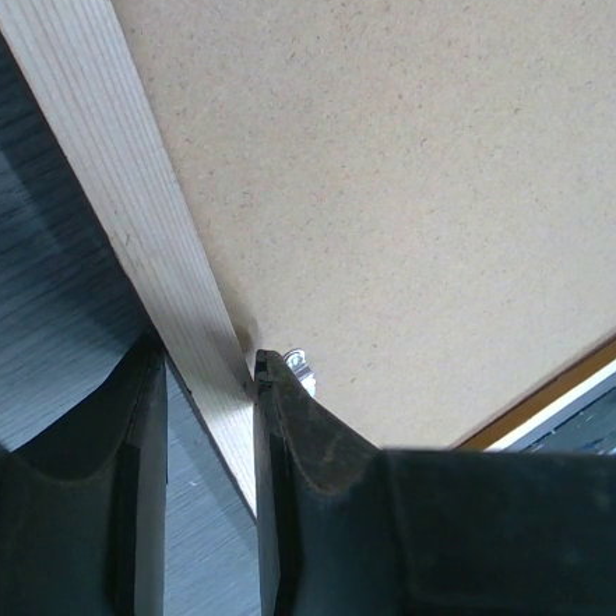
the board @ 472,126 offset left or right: Right: 6.4 cm.
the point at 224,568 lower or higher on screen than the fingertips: Lower.
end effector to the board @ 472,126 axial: 4.2 cm.
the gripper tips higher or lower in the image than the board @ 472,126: Lower.
